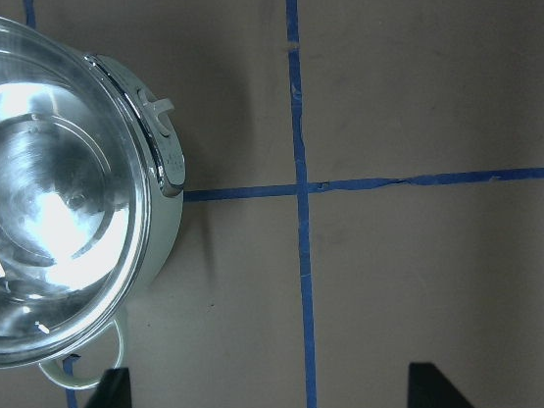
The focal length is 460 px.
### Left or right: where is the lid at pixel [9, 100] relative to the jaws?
left

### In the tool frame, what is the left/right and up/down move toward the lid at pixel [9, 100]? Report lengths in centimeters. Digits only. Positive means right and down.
(-18.9, -12.2)

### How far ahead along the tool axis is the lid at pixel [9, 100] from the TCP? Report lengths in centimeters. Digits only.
21.5

